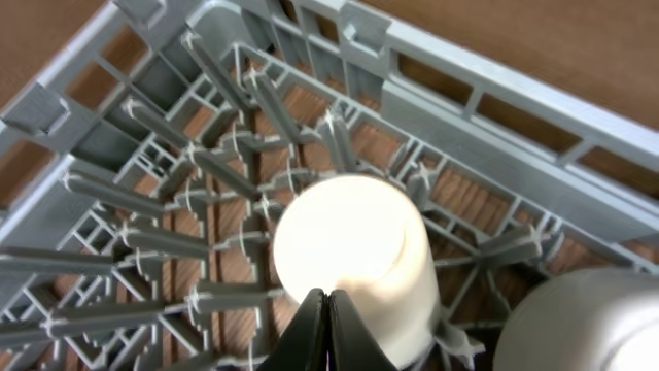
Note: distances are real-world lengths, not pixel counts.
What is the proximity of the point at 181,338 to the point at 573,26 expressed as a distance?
26.6 cm

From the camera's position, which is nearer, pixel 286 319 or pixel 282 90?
pixel 286 319

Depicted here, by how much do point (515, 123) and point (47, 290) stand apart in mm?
344

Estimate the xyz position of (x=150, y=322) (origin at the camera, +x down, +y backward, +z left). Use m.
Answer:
(0.092, -0.221, 0.117)

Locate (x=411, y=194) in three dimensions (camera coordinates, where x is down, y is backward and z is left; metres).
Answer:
(0.005, -0.164, -0.041)

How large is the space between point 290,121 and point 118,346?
0.643 ft

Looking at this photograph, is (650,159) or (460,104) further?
(460,104)

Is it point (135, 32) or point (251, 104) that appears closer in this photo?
point (135, 32)

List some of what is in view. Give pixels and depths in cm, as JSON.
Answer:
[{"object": "grey rack", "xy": [154, 155], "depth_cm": 27.3}, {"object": "white cup", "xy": [355, 247], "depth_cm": 11.2}]

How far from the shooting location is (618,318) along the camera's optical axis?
117 millimetres

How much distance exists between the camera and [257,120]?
10.87 inches

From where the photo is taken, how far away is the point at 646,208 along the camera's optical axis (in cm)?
15.7

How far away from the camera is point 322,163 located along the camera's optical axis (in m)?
0.25

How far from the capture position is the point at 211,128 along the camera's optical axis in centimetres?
26.7

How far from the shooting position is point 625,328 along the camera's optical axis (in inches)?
4.53

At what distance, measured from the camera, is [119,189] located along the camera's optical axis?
21.1cm

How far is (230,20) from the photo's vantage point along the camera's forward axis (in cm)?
26.2

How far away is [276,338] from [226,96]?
17.5 cm
